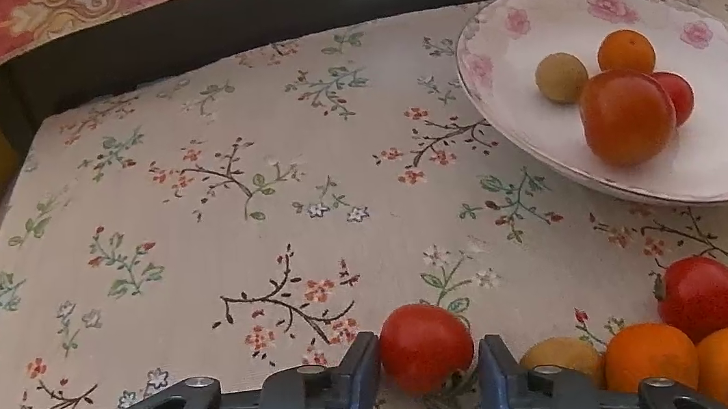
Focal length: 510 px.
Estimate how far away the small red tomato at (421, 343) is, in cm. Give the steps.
Physical span ≈ 2.6 cm
Opposite edges: (397, 308), (445, 378)
Apparent span = √((445 − 397)² + (378 − 308)²) = 85 px
Depth = focal length × physical span / apparent span = 510 × 2.6 / 85 = 15.6 cm
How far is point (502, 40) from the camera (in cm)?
26.5
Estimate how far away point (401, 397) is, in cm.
16.4
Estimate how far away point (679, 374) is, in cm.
13.3
